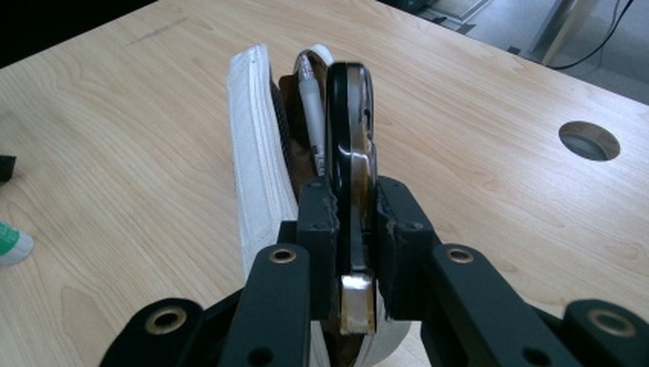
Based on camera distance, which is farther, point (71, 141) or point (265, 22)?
point (265, 22)

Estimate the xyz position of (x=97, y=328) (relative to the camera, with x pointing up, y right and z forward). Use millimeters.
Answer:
(-95, -150, 218)

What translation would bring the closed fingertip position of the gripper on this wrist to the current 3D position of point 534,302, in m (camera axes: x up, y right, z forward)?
(-0.071, 0.133, 0.108)

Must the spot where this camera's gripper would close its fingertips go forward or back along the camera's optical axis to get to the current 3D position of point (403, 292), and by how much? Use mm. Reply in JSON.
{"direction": "back", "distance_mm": 33}

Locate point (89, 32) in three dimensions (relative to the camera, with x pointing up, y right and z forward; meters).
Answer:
(0.199, -0.307, 0.433)

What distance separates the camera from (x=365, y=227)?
93mm

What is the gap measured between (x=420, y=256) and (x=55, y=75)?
1.551ft

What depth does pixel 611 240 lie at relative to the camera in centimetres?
24.4

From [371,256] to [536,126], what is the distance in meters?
0.303

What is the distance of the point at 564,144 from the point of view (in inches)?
11.91

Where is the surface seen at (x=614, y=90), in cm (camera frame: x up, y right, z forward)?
(35.8, 111.5, 126.1)

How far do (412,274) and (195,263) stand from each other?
0.668 ft

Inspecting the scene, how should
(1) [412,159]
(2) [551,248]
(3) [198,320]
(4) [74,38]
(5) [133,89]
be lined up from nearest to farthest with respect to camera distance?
(3) [198,320] → (2) [551,248] → (1) [412,159] → (5) [133,89] → (4) [74,38]

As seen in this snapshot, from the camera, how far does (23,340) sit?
216 millimetres

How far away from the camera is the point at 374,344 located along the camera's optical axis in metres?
0.122

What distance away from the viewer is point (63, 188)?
287 mm

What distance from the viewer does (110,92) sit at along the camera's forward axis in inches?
14.15

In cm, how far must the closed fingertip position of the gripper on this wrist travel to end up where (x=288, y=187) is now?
3.8

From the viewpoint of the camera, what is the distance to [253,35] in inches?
16.34

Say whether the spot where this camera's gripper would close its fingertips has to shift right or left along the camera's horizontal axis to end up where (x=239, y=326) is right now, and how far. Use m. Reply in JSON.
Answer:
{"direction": "left", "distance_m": 0.022}

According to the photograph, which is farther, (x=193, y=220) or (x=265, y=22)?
(x=265, y=22)

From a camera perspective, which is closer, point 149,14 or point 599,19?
point 149,14

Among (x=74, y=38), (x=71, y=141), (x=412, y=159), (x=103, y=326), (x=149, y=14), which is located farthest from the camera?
(x=149, y=14)

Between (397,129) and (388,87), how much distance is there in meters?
0.061

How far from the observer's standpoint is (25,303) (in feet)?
0.755

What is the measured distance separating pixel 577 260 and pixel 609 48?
1.703 m
